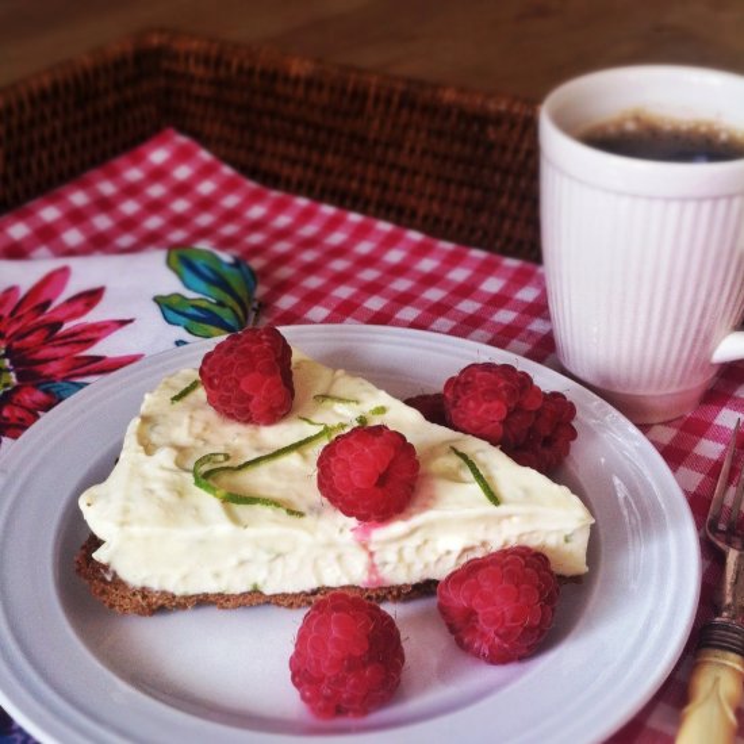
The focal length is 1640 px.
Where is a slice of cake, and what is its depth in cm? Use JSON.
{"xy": [280, 516], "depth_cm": 32.5}
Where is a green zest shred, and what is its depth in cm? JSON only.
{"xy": [230, 494], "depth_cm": 32.4}
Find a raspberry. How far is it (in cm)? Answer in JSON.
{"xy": [346, 656], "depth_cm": 29.8}
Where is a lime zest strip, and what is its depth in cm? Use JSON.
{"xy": [252, 463], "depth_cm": 33.3}
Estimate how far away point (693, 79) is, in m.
0.37
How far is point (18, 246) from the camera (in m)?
0.47
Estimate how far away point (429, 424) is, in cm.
34.5
